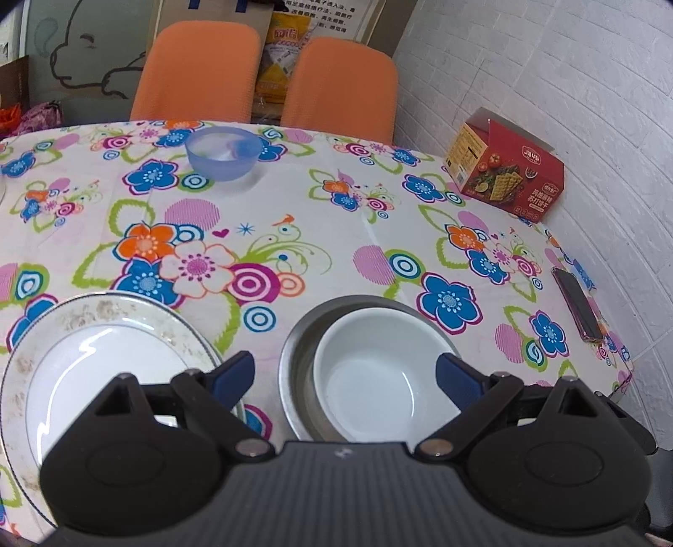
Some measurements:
Q: Give me the range from the camera to the phone at pixel [578, 303]. I need it in centimetres. Leave out the unit.
A: 43.4
Q: Which one is deeper in the image, the red cracker box at pixel [504, 168] or the steel bowl at pixel [301, 358]?
A: red cracker box
Q: Now find how far the point at [211, 301] is from the red cracker box at pixel [504, 168]. I need it in centimetres. Leave out the unit.
A: 53.1
Q: Note to self: check how much farther the white bowl at pixel [374, 374] is from the camera than the white plate at pixel [105, 361]. I need it in centimetres. Leave out the unit.
A: 7.9
